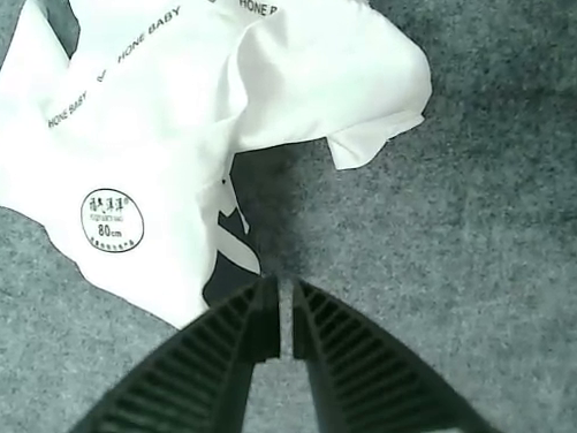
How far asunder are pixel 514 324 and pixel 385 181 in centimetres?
8.1

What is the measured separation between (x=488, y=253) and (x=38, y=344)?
22.5 cm

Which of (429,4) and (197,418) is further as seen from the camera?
(429,4)

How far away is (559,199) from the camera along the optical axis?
0.684 ft

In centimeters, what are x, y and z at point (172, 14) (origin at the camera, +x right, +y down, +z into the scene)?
(-3.8, -6.6, 16.9)

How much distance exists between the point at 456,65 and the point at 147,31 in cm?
12.1

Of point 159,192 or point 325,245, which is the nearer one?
point 159,192

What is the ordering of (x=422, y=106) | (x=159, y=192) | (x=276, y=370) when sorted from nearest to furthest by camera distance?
(x=159, y=192)
(x=422, y=106)
(x=276, y=370)

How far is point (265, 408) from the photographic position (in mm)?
249

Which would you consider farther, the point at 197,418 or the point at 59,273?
the point at 59,273

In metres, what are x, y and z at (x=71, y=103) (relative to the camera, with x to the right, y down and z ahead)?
(-0.079, -0.042, 0.193)

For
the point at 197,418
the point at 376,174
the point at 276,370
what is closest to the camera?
the point at 197,418

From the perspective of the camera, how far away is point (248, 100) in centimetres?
17.3

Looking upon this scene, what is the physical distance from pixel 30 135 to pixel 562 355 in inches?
9.13

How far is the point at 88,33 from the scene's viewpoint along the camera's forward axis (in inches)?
8.56

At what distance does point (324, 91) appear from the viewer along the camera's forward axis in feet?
0.60

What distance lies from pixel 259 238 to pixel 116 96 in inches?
3.62

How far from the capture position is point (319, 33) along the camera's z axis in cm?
17.9

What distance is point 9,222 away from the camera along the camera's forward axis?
0.27 meters

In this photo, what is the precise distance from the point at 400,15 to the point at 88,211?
0.14 m

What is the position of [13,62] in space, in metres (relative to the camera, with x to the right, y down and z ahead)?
(-0.121, -0.068, 0.232)

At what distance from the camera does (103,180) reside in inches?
6.89

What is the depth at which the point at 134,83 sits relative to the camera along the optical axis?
0.566 feet
